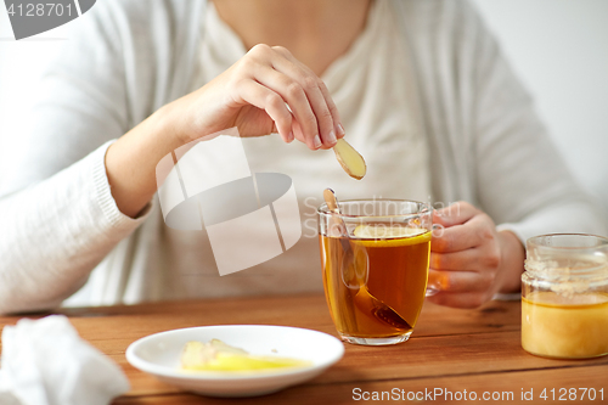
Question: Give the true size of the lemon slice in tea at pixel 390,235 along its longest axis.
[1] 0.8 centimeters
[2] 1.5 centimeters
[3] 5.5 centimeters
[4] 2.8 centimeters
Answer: [3]

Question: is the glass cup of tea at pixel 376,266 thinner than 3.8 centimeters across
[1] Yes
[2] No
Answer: [2]

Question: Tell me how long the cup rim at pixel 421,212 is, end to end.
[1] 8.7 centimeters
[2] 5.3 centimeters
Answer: [1]

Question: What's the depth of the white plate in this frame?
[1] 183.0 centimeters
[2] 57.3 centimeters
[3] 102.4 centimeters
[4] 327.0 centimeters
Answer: [2]

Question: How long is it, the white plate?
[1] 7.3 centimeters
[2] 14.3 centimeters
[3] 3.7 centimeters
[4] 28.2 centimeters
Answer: [2]

